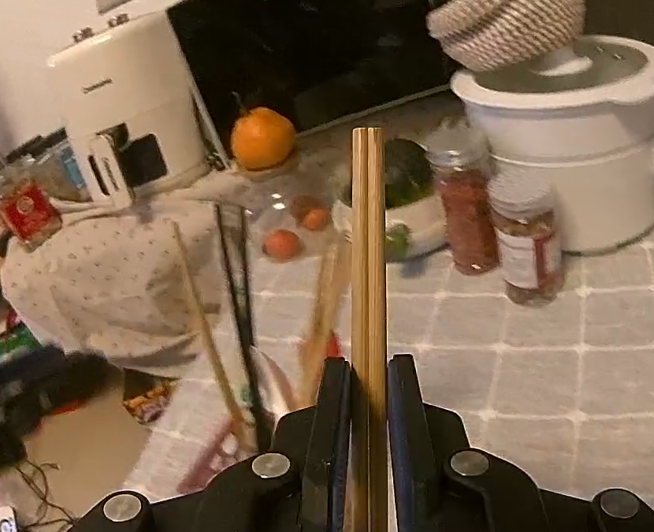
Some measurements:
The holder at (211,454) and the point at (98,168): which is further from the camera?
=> That's the point at (98,168).
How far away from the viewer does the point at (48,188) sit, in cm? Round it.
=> The camera is 78 cm from the point at (48,188).
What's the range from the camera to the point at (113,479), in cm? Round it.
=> Roughly 83 cm from the viewpoint.
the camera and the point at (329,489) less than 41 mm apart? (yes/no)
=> No
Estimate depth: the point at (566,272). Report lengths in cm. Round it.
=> Its depth is about 44 cm.
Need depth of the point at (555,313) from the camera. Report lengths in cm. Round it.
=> Roughly 41 cm.
